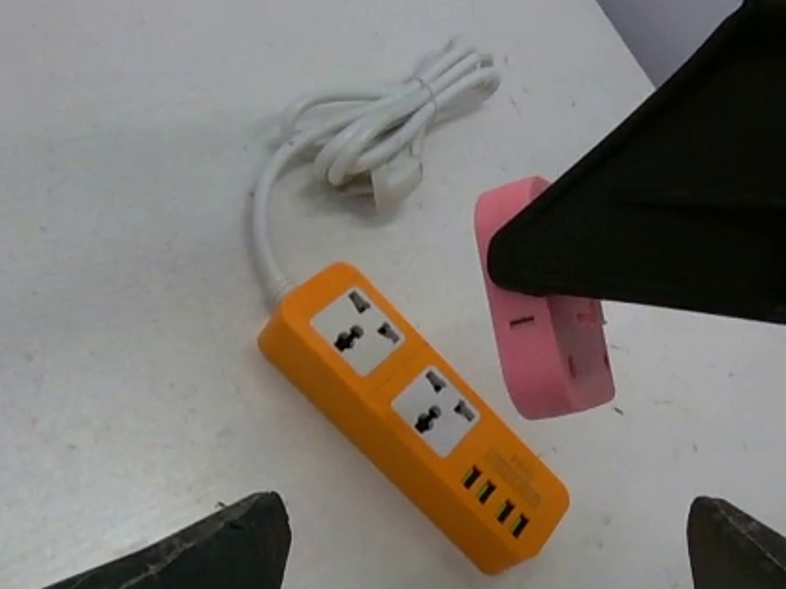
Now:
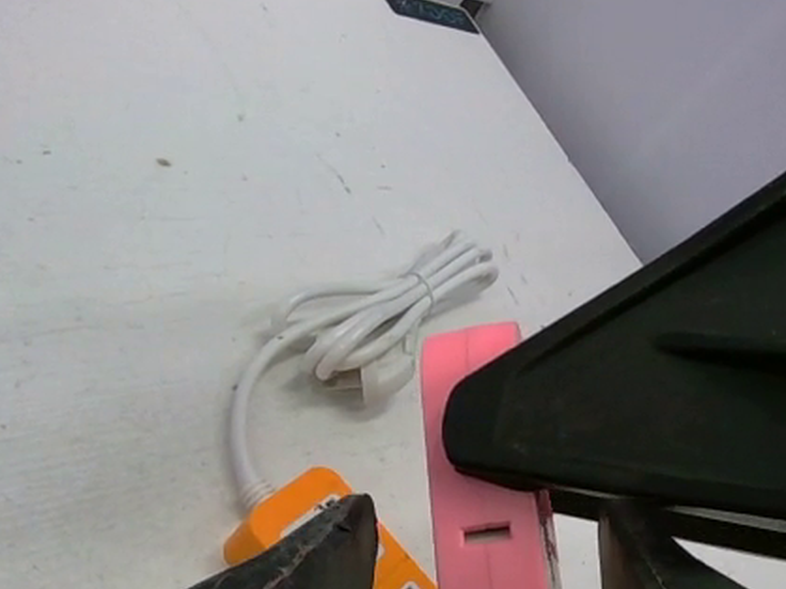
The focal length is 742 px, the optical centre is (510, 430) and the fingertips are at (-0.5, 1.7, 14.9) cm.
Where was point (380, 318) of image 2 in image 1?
[386, 122]
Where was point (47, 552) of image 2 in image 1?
[102, 340]
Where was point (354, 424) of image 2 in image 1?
[368, 230]
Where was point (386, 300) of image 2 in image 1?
[390, 105]
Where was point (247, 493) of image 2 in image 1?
[274, 291]
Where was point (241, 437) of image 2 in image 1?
[264, 241]
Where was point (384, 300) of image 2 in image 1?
[388, 105]
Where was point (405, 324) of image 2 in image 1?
[410, 129]
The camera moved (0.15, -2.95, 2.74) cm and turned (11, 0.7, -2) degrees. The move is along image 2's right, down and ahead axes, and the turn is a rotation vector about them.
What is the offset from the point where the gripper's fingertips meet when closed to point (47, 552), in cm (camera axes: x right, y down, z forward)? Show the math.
Match in image 1: (102, 340)
Lens distortion: small
Without the rotation = (102, 340) rotated by (-11, -0.7, 2) degrees = (94, 468)
Shift in y = 468 - 552 = -84 px
Pixels from centre = 468 - 430 = 38 px
Depth = (focal length * move down - pixels from centre * move ahead) / shift = (742 * (-2.95) - 38 * 2.74) / (-84) = (-2188.9 - 104.12) / (-84) = -2293.02 / (-84) = 27.3 cm
Right of the camera: about -17.3 cm
Down from the camera: about 4.5 cm
Offset = (right, down, depth) - fingertips = (-17.3, 4.5, 27.3) - (-0.5, 1.7, 14.9) = (-16.8, 2.8, 12.4) cm
Is that point where the fingertips would close? no
